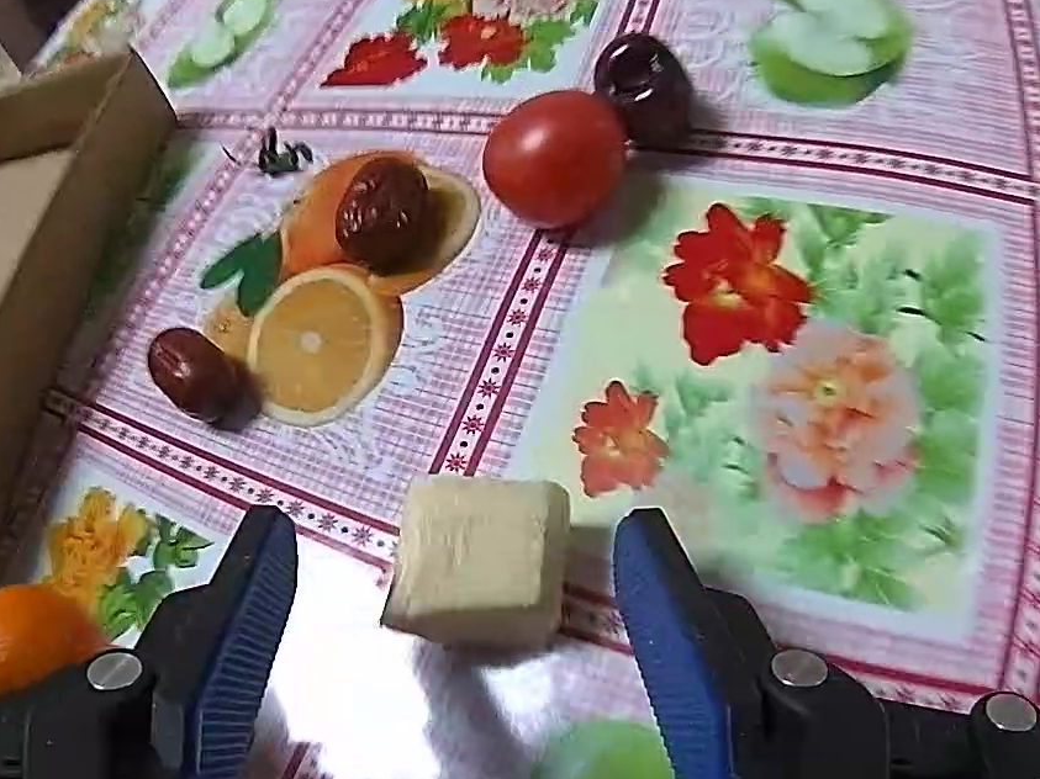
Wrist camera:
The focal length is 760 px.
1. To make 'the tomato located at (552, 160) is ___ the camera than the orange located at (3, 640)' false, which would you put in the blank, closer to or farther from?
Closer to.
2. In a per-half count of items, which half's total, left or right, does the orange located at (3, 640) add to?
Left.
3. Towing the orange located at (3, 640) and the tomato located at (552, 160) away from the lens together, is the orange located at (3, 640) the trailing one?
Yes.
